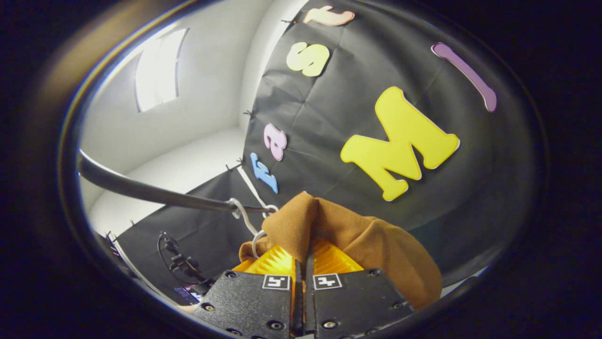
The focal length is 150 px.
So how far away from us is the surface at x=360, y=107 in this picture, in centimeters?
43.7 centimeters
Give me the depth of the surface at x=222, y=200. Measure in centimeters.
111.4 centimeters
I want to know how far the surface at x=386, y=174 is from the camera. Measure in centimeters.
44.2 centimeters
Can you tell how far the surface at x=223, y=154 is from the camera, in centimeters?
198.1 centimeters
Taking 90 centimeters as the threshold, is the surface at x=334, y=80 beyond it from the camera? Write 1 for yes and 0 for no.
0
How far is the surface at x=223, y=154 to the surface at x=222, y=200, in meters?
1.150 meters
